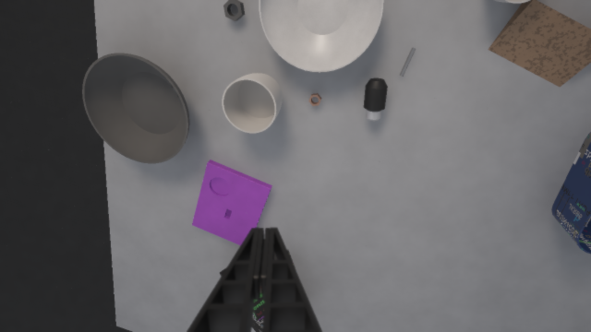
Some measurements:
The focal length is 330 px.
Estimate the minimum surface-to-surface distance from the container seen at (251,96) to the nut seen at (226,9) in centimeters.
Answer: 5.7 centimetres
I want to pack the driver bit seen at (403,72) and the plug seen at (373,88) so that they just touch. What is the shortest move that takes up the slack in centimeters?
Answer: 1.7 centimetres
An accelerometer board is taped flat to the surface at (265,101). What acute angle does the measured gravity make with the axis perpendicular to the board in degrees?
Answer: 0 deg
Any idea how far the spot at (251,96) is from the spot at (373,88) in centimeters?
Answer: 14.4 centimetres
